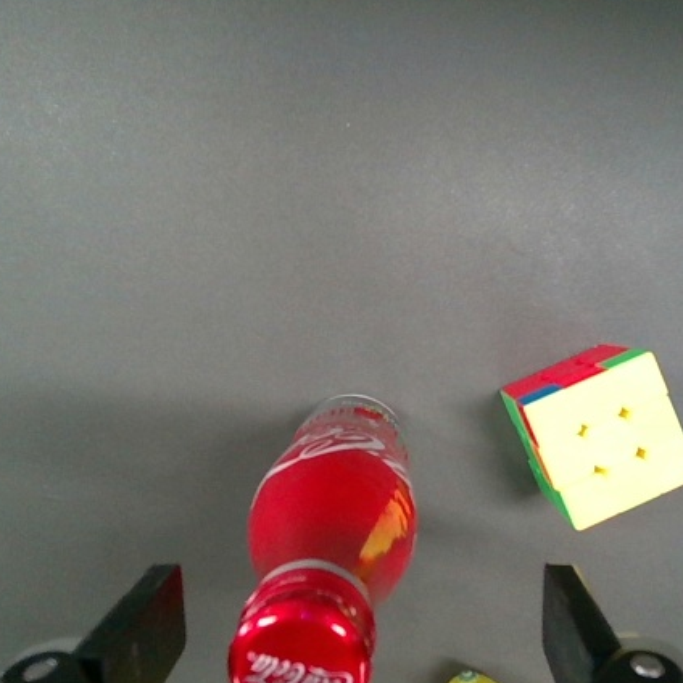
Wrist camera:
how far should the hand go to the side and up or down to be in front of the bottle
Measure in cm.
Left by 0.6 centimetres, up by 1.4 centimetres.

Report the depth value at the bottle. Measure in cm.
15.7 centimetres.

